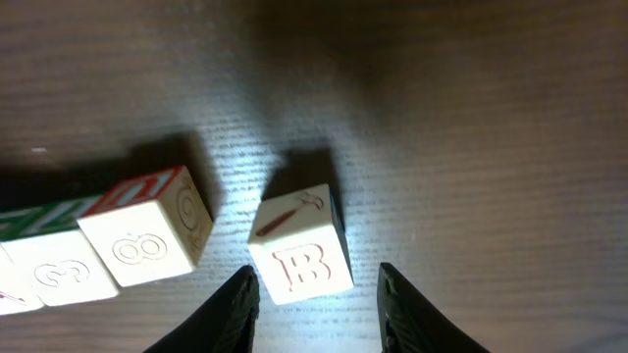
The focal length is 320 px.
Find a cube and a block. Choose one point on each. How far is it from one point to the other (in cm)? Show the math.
Cube: pixel (51, 253), depth ≈ 10.9 cm
Block: pixel (297, 243), depth ≈ 10.5 cm
Gap in the image plane ≈ 8.6 cm
Depth gap = 10.9 − 10.5 = 0.4 cm
Distance = √(gap in the image plane² + depth gap²) = √(8.6² + 0.4²) = 8.6 cm
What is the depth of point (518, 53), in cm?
11.0
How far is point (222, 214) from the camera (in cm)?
13.7
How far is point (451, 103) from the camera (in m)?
0.118
